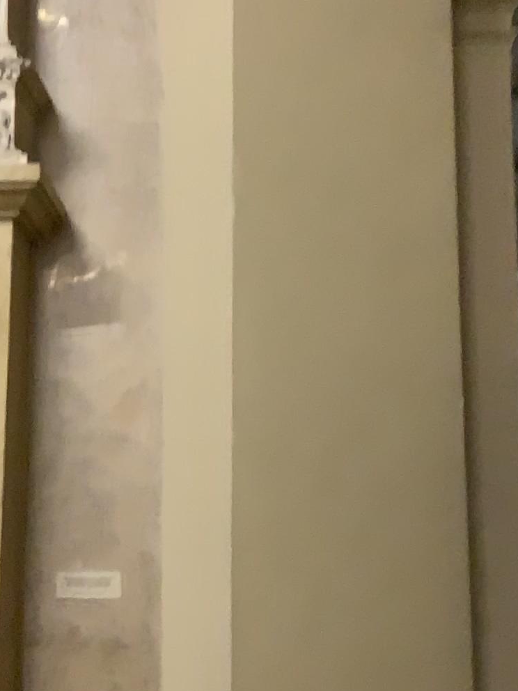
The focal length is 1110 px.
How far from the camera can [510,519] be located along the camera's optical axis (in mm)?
2735

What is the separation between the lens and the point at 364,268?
2.68 meters

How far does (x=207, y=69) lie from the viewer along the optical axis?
3.00m

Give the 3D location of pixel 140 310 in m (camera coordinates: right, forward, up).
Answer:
(-0.33, 3.03, 0.10)

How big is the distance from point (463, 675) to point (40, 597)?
1112 mm

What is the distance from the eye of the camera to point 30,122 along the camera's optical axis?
3145 mm

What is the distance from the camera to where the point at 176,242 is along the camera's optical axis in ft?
9.76

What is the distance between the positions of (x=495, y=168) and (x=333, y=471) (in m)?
0.90

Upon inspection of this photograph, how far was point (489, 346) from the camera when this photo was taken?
277 centimetres

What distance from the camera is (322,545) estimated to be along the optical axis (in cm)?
256

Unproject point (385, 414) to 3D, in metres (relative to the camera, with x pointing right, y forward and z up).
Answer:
(0.29, 2.62, -0.16)

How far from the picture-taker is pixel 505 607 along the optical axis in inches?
105

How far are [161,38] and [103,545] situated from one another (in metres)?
1.42

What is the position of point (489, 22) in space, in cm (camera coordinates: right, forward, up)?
(60, 297, 84)

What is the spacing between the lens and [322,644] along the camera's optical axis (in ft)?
8.24
